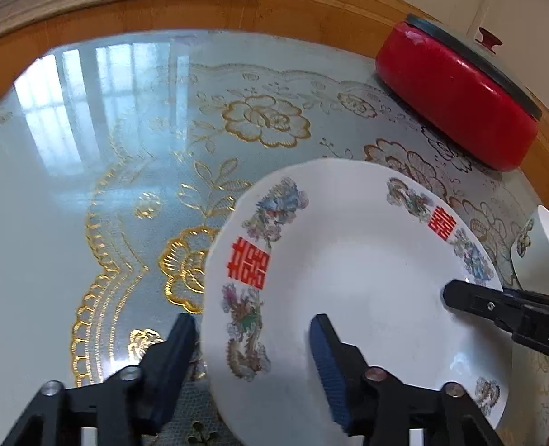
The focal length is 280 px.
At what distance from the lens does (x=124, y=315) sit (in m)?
0.122

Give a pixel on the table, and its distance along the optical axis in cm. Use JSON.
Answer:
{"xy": [51, 202], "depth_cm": 14.8}

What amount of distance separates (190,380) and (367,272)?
0.381 feet

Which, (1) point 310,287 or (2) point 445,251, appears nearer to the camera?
(1) point 310,287

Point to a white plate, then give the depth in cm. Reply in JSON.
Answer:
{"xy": [362, 292], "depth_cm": 15.3}

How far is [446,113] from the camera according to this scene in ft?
1.012

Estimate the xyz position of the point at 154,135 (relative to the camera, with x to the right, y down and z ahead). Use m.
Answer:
(-0.096, -0.073, 0.205)

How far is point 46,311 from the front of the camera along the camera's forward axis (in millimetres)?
109

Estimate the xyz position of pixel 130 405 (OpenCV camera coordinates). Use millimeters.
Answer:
(-40, 50, 58)

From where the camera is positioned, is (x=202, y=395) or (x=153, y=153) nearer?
(x=202, y=395)

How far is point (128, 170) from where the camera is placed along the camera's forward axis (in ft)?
0.584

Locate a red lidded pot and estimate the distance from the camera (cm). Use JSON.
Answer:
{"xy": [457, 98], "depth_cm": 28.6}

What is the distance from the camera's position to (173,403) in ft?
0.237

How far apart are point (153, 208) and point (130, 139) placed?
0.261 feet

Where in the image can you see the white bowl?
(548, 252)

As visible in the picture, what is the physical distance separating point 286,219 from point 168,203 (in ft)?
0.258

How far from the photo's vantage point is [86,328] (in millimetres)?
112

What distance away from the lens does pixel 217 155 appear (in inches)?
8.06

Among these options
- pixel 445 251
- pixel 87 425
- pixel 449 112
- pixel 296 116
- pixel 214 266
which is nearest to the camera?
pixel 87 425

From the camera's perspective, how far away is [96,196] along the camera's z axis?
15.9cm
